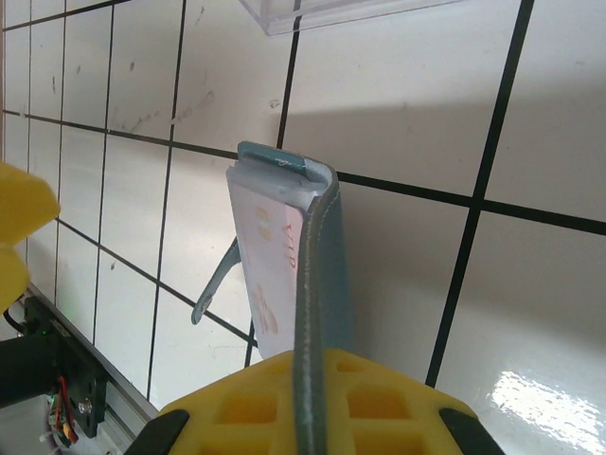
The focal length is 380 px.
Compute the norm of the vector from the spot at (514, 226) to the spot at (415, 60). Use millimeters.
That's roughly 73 millimeters.

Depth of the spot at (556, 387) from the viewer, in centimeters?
Looks like 12.1 centimeters.

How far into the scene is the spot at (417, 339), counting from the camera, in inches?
Estimated at 5.9 inches.

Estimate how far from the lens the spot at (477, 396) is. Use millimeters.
Its depth is about 137 millimeters.

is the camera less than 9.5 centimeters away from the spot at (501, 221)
no

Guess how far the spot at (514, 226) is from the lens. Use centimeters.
I'd estimate 12.7 centimeters.

